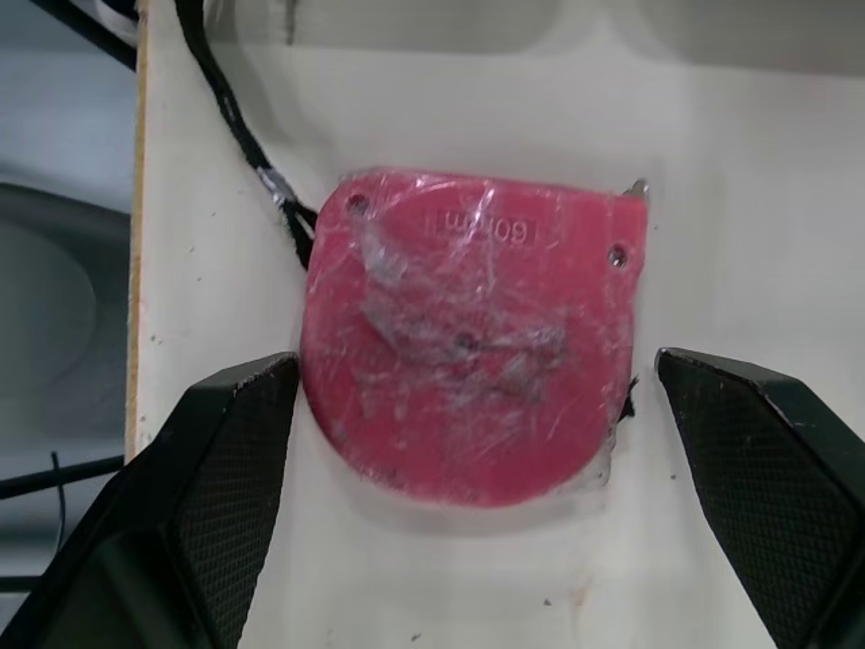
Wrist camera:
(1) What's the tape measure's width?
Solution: Approx. 56 millimetres
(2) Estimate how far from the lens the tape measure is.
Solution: Approx. 87 millimetres
